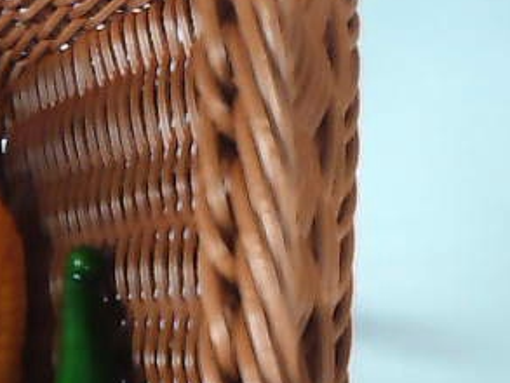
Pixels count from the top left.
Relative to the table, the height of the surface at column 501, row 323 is 0in.
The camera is 11in above the table.
